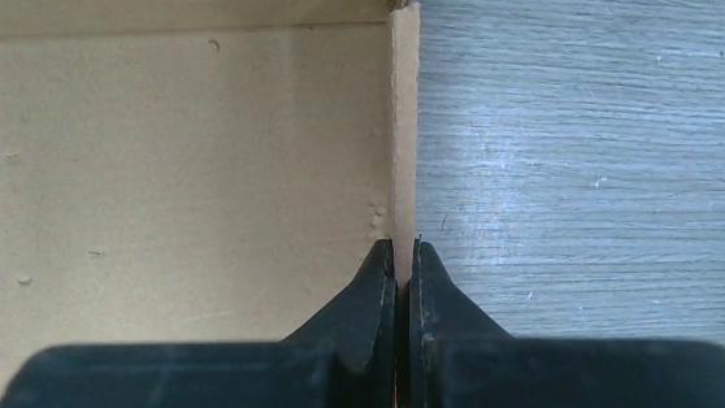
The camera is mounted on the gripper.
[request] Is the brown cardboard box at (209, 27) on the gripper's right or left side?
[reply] left
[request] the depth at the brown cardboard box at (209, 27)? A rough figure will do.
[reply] 15 cm
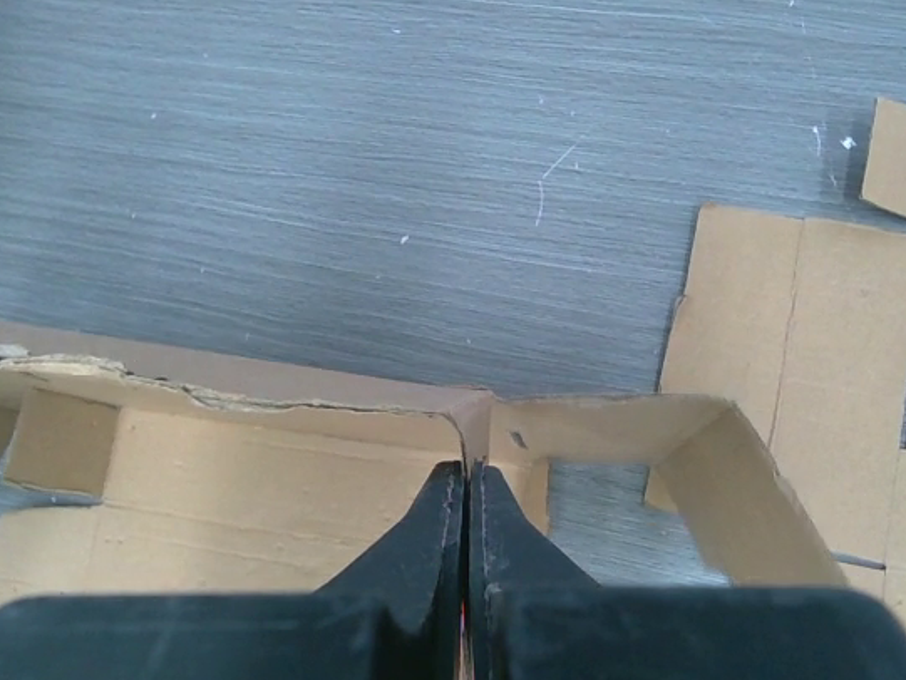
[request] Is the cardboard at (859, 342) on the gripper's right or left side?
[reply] right
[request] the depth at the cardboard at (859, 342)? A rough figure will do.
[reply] 35 cm
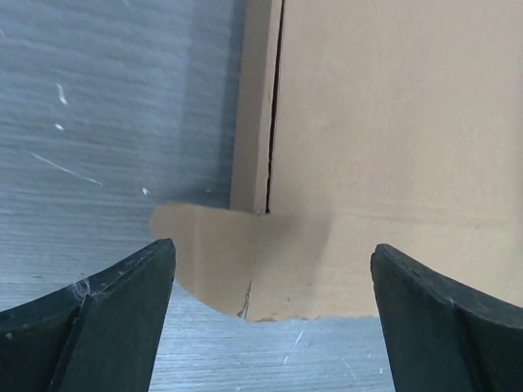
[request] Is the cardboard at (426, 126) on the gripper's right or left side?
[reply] right
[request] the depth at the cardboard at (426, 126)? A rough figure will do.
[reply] 21 cm
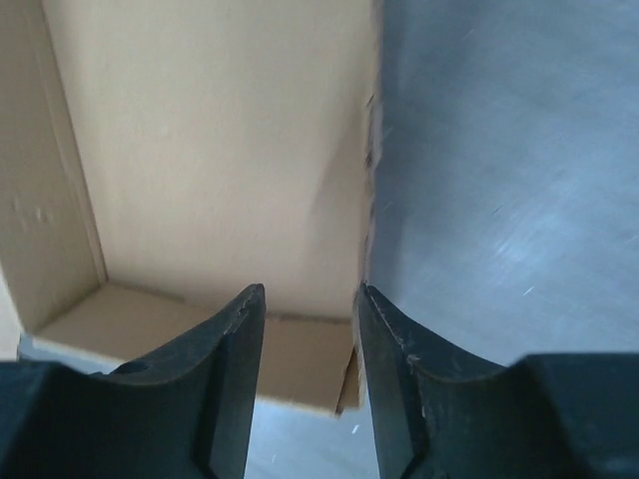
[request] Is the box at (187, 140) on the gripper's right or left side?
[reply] left
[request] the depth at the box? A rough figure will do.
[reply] 21 cm
